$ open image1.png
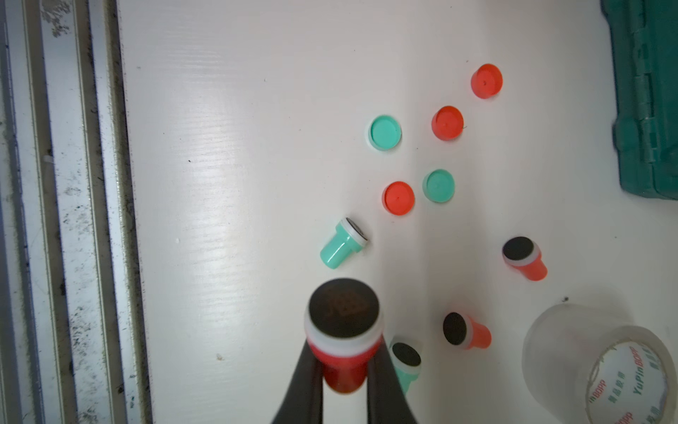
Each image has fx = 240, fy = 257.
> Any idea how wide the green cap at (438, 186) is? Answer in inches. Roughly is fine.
1 inch
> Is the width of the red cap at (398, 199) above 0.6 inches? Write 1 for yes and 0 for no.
1
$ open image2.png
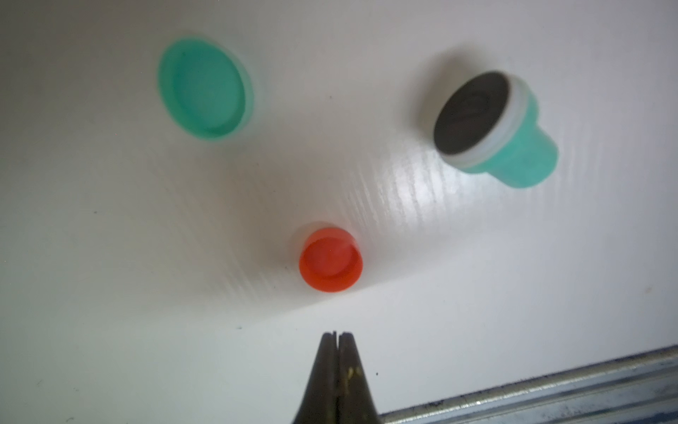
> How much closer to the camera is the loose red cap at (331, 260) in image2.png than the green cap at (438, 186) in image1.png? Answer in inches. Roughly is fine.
4 inches
